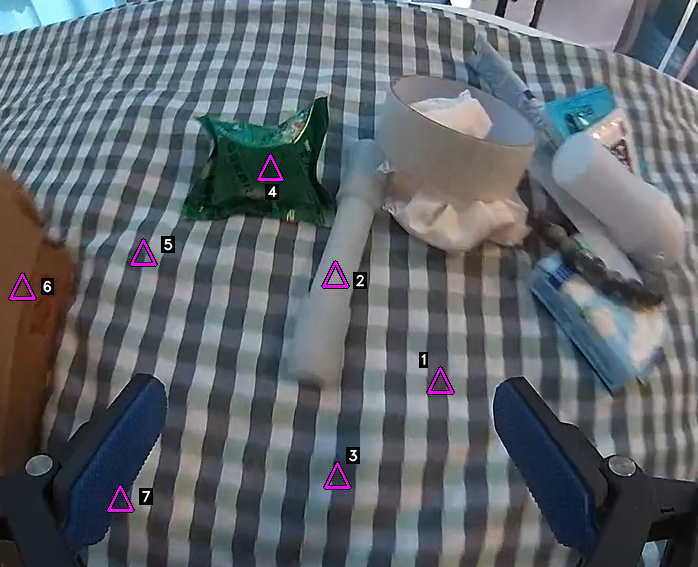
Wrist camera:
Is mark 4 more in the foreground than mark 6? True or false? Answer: False
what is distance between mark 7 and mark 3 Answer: About 97 millimeters
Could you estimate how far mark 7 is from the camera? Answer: About 73 millimeters
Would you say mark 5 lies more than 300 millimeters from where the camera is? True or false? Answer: False
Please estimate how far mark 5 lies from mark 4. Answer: About 78 millimeters
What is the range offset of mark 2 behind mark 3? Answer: About 29 millimeters
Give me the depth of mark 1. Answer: About 173 millimeters
